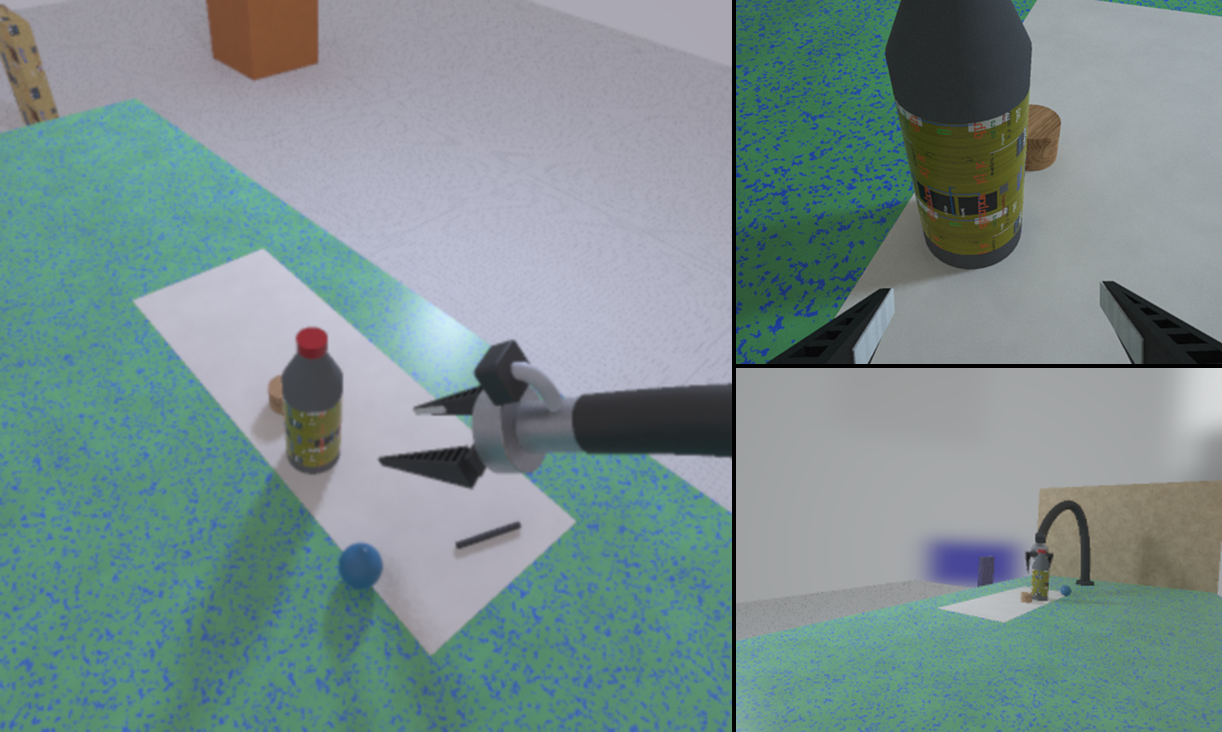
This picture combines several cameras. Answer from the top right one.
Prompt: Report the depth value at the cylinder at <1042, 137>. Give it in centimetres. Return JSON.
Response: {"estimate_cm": 28.1}

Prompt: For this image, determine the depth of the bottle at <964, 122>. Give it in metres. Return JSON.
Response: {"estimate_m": 0.170}

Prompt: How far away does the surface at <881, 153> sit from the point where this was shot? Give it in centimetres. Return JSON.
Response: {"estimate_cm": 32.2}

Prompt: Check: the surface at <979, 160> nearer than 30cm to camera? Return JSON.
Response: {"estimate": true}

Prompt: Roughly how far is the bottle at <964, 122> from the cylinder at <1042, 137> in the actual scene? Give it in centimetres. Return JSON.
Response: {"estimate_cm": 12.2}

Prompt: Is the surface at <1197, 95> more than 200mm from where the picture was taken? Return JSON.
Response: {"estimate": true}

